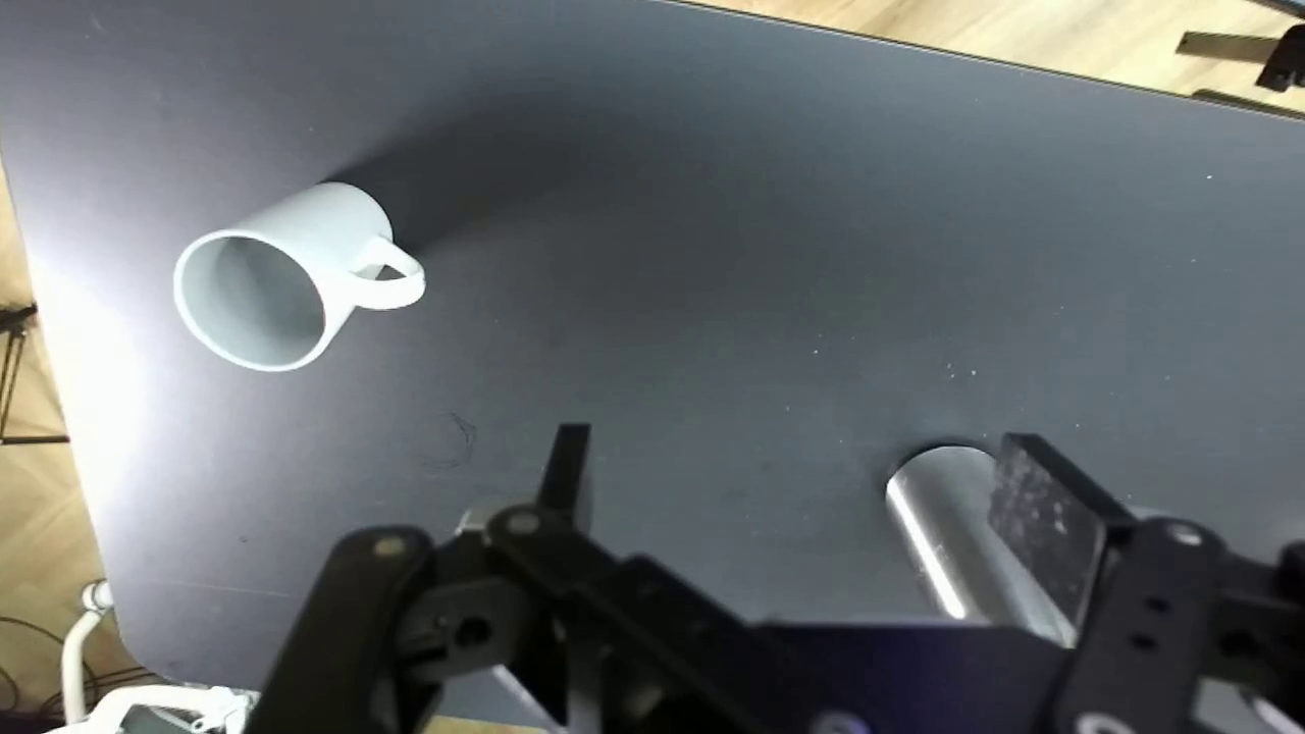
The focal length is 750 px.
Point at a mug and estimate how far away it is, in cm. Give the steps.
Position in the image: (273, 278)
Edges: (194, 334), (389, 222)
Span in the image = √((389 - 194)² + (334 - 222)²) = 225 px
True span ≈ 14.2 cm
Depth = focal length · true span / span in the image = 750 · 14.2 / 225 = 47.3 cm
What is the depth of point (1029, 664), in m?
0.089
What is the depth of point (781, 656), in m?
0.078
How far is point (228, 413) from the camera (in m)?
0.597
